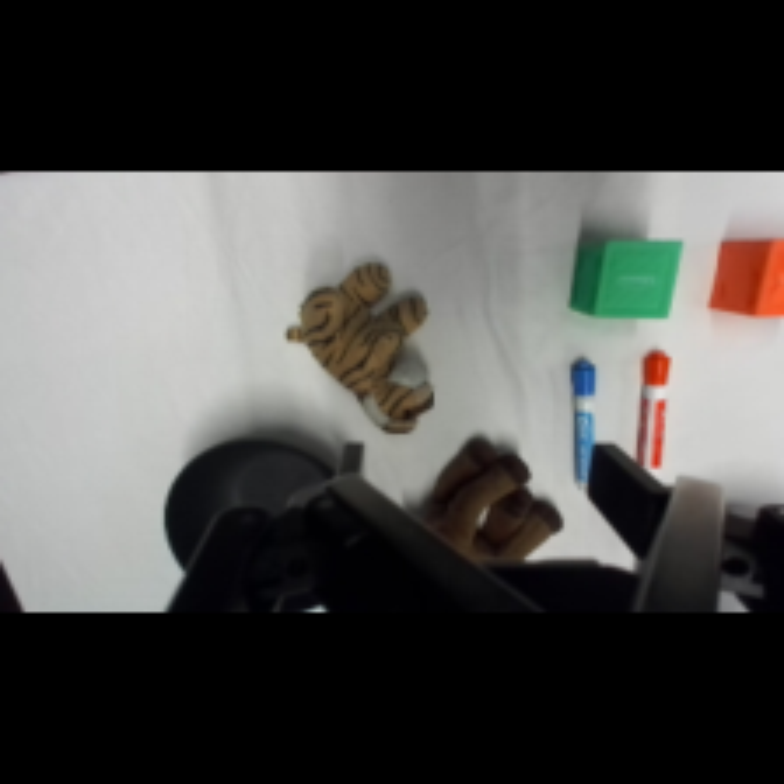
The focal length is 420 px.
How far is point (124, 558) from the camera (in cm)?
46.3
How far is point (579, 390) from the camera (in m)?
0.382
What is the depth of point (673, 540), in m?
0.083
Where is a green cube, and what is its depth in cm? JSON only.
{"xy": [624, 274], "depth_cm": 32.0}
